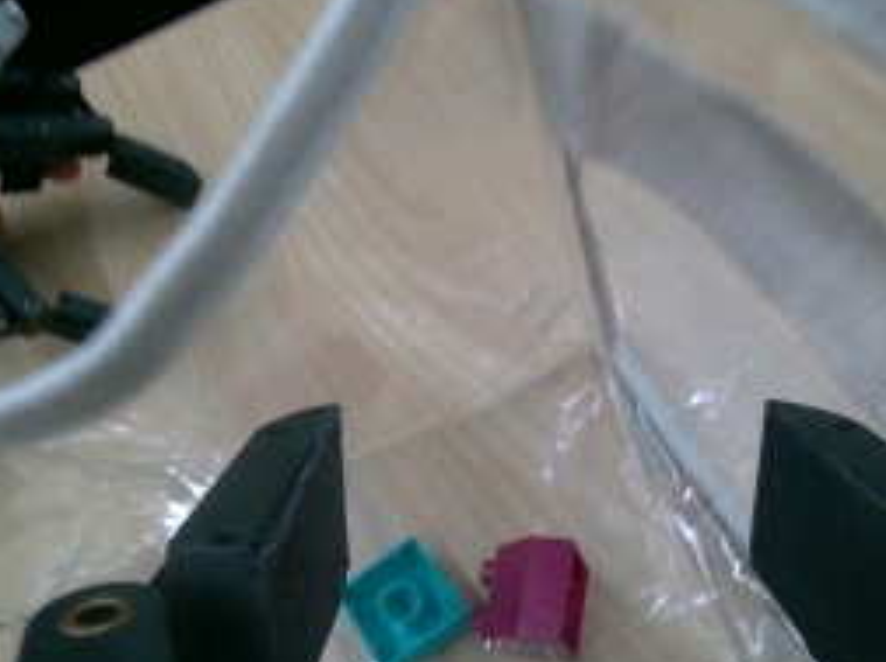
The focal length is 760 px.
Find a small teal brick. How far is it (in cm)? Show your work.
Pixel: (400, 604)
Endpoints: (371, 564), (434, 653)
Apparent span = sqrt((434 - 371)**2 + (653 - 564)**2) = 109 px
Physical span ~ 3.5 cm
Depth = focal length * physical span / apparent span = 760 * 3.5 / 109 = 24.4 cm
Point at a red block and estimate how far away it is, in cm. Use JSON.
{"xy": [534, 576], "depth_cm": 23.0}
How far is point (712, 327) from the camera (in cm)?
29.7
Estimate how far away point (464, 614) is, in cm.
24.0
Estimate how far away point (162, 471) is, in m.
0.301
